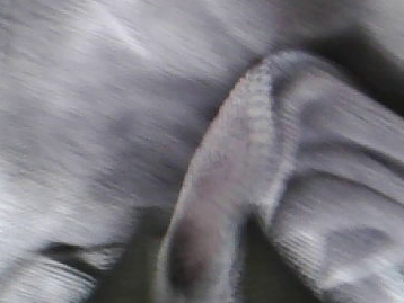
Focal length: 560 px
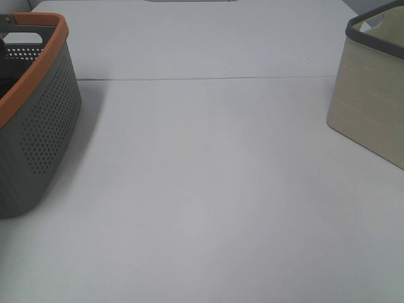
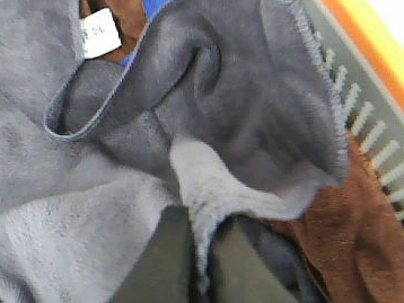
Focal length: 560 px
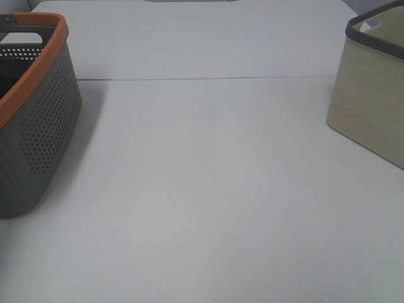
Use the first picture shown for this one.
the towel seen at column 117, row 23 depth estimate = 0.150 m
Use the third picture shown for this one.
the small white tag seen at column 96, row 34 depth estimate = 0.347 m
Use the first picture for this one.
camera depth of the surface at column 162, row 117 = 0.160 m
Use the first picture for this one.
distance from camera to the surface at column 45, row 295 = 0.171 m
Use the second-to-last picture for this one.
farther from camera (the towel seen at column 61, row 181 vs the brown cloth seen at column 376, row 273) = the towel
